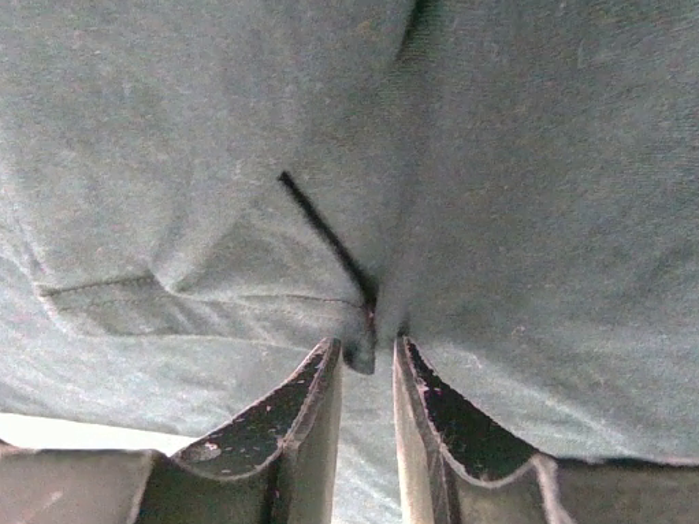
**Question:** Along the viewing direction, how far away is point (370, 479)?
**Answer:** 24.5 centimetres.

**Question:** Along the viewing direction, how far away is point (275, 44)?
**Answer:** 9.6 centimetres.

**Question:** Along the viewing direction, how far away is point (242, 84)?
**Answer:** 10.6 centimetres.

